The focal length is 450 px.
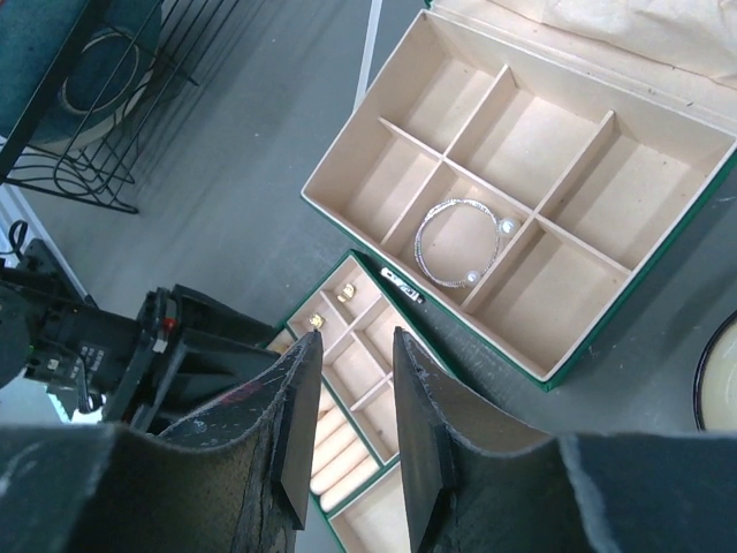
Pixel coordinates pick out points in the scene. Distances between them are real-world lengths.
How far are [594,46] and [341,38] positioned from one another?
0.838ft

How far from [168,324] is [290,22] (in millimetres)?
351

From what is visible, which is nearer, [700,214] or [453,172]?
[700,214]

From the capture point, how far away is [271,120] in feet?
1.53

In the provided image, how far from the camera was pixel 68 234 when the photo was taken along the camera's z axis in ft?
1.97

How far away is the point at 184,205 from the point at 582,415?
0.44 meters

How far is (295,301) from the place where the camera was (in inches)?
16.38

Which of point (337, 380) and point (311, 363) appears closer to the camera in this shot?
point (311, 363)

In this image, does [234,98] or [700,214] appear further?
[234,98]

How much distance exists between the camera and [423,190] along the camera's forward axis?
336 millimetres

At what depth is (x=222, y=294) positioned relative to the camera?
1.506ft

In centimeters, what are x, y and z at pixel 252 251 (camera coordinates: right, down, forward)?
(-11.5, -2.8, 44.9)

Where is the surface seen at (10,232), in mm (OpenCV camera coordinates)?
(-519, -70, 647)

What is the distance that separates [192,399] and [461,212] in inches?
9.49

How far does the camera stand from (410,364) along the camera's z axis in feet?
0.36

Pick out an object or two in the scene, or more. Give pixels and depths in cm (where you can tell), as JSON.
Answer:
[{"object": "silver bracelet", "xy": [455, 242]}, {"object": "open box", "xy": [541, 133], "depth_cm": 33.2}]

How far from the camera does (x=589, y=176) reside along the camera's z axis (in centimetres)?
31.1

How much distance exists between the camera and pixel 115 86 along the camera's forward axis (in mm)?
468
